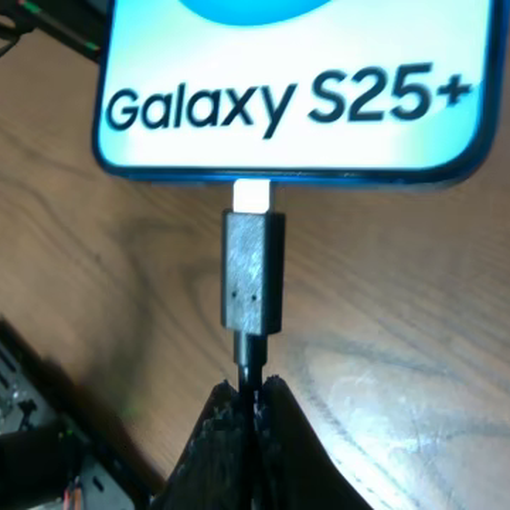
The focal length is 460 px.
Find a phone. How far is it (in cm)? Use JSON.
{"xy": [291, 91], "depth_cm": 7.8}
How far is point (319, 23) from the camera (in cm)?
7.6
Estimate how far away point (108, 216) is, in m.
0.444
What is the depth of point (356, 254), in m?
0.301
